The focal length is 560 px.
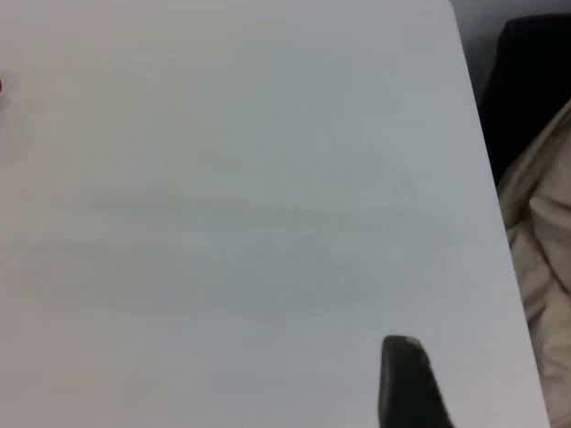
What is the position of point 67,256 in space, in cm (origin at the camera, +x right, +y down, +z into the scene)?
(-19.1, 3.8, 49.5)

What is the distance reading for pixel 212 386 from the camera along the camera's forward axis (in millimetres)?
451

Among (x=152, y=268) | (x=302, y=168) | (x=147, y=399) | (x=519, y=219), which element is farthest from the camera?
(x=519, y=219)

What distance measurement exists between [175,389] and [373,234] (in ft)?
0.746

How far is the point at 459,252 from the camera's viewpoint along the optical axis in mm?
536

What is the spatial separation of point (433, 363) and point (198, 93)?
359 millimetres

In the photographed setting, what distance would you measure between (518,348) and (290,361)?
0.201 metres

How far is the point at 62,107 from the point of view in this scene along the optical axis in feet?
1.888

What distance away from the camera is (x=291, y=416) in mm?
445

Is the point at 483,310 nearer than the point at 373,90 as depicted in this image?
Yes

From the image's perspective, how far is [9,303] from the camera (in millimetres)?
469

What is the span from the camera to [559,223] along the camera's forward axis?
66.0 cm

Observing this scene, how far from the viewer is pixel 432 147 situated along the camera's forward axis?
59.7 cm

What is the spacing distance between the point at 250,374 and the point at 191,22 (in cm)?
41.1

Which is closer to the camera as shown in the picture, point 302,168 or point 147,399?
point 147,399

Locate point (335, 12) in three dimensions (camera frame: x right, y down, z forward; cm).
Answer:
(6.0, -24.4, 68.6)

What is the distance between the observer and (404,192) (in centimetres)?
56.4

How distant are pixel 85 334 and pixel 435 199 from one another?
349 millimetres

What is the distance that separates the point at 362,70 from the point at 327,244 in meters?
0.230

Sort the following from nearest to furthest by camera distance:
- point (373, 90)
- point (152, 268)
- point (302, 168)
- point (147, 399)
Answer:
1. point (147, 399)
2. point (152, 268)
3. point (302, 168)
4. point (373, 90)

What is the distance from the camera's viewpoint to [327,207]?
54.7 cm

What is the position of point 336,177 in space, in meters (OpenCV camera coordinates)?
(0.051, -0.037, 0.565)

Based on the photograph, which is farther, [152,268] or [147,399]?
[152,268]
